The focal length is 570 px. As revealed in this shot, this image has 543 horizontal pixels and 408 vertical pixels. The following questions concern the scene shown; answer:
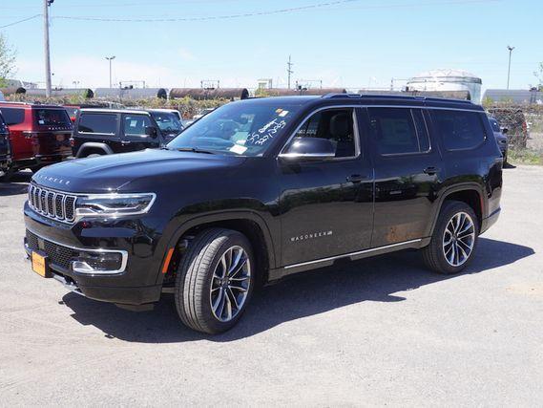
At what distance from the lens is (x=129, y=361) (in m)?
4.04

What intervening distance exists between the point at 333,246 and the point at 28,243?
265 centimetres

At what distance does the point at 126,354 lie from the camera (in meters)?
4.16

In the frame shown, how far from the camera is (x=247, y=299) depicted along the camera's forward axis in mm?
4710

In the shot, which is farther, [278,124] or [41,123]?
[41,123]

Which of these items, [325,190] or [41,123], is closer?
[325,190]

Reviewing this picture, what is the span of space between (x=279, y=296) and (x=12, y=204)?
7320 millimetres

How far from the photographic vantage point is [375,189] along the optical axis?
548 cm

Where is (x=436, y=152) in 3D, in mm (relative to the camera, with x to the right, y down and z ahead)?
(1796, -561, 6207)

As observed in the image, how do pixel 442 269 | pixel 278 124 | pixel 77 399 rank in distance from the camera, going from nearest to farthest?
pixel 77 399 → pixel 278 124 → pixel 442 269

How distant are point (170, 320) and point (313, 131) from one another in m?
2.15

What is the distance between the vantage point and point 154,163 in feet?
14.8

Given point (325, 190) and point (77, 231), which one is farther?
point (325, 190)

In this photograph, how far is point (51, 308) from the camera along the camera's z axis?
16.6ft

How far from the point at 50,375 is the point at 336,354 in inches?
79.4

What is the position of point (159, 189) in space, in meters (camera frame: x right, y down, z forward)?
(-0.81, -0.10, 4.13)

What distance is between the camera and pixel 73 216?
13.6ft

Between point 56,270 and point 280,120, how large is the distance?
2256 mm

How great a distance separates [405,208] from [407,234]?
0.31 m

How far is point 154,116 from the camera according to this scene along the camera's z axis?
13.9 m

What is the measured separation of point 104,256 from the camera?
4022 millimetres

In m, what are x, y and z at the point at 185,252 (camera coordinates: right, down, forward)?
(-0.65, 0.37, 4.34)

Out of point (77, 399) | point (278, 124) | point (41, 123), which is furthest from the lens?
point (41, 123)
